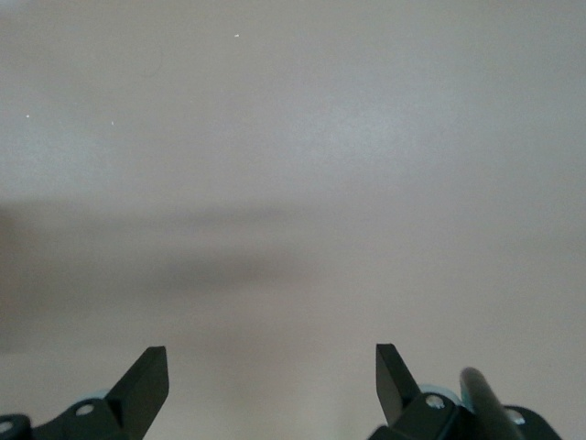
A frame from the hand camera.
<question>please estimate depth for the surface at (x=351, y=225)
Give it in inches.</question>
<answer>22.9 inches</answer>
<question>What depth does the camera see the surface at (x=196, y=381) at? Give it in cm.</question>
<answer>63.0 centimeters</answer>
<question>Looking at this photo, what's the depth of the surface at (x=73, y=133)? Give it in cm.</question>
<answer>57.3 centimeters</answer>
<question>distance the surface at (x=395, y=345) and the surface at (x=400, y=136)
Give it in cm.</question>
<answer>35.2 centimeters</answer>
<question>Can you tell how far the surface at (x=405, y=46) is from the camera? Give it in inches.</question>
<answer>21.2 inches</answer>
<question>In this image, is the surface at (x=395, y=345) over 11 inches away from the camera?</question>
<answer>yes</answer>
